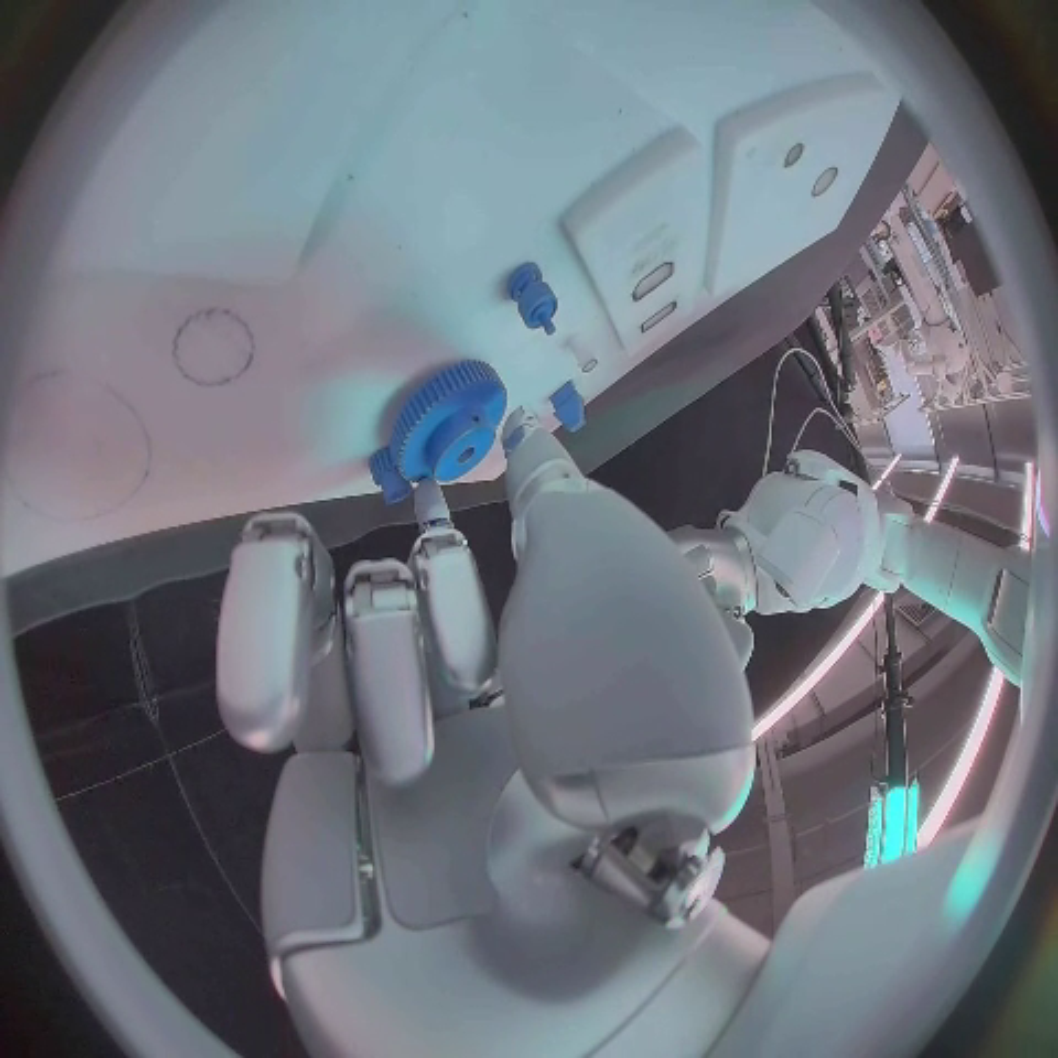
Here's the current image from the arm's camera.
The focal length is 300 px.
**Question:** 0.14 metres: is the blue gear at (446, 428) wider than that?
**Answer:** Nope.

